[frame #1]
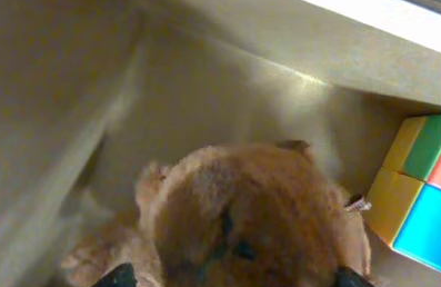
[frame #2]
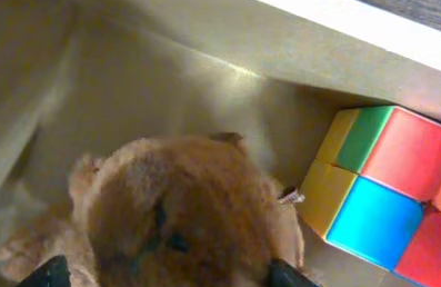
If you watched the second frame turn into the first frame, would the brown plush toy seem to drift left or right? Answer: right
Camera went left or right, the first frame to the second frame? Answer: right
